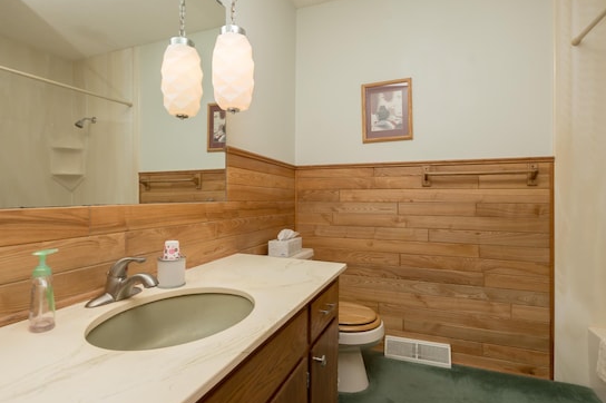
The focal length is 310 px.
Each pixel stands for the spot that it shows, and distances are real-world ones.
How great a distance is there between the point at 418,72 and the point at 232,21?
129 cm

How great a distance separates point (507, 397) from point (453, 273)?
0.69 meters

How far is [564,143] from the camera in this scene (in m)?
1.79

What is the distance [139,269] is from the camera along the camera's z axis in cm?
109

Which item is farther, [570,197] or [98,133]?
[570,197]

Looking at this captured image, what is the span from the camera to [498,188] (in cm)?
193

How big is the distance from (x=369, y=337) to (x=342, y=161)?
4.02 feet

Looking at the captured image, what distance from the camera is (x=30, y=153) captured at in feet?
2.64

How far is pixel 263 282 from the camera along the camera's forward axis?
1.10 m

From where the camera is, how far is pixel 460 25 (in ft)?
6.55

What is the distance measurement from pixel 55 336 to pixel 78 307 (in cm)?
19

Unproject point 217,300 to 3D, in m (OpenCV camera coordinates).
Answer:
(-0.29, 0.34, 1.06)

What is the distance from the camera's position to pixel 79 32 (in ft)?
3.07

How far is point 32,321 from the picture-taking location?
2.30ft

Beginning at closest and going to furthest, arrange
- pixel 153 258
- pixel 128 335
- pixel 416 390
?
pixel 128 335
pixel 153 258
pixel 416 390

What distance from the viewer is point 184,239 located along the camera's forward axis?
1289 millimetres

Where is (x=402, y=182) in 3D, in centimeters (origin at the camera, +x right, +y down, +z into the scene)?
(70, -14, 214)

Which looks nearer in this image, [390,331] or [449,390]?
[449,390]

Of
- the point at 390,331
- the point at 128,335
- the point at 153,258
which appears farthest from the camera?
the point at 390,331

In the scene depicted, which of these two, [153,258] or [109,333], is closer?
[109,333]

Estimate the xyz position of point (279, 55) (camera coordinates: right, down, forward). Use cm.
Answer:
(-17, -104, 213)

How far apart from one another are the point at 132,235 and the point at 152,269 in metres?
0.16

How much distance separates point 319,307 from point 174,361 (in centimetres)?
64
